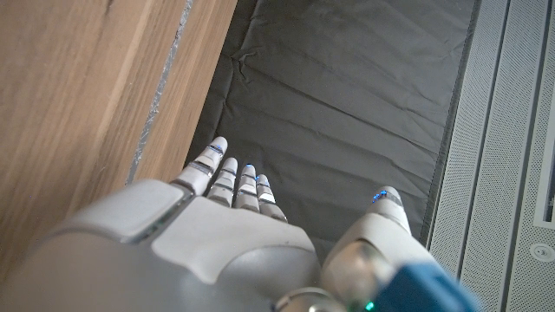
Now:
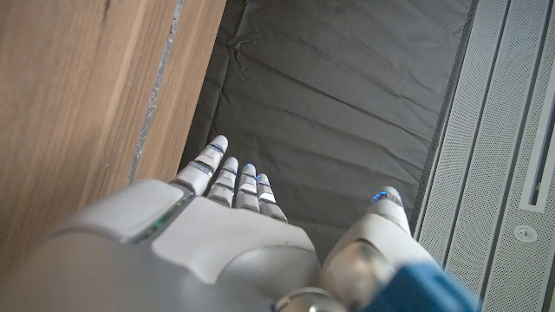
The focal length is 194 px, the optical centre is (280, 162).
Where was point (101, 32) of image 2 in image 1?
[102, 25]
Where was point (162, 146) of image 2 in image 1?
[163, 153]
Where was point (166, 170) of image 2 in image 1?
[166, 178]
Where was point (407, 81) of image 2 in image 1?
[410, 93]
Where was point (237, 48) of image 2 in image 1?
[241, 60]
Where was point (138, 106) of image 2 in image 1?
[139, 108]
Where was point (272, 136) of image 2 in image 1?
[276, 147]
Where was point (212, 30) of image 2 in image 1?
[218, 43]
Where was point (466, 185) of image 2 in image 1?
[475, 200]
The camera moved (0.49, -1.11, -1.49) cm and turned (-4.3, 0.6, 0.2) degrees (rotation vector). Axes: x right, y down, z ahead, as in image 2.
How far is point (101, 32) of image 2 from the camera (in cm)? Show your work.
Match in image 1: (102, 25)
Lens distortion: small, but non-square pixels can throw off triangulation
Estimated depth ≈ 15.3 cm
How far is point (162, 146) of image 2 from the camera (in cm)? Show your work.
Match in image 1: (163, 153)
Lens distortion: small
Without the rotation = (163, 153) rotated by (4.3, -0.6, -0.2) degrees = (159, 139)
Parallax in y = 139 − 146 = -7 px, too small to triangulate
Estimated depth ≈ 36.0 cm
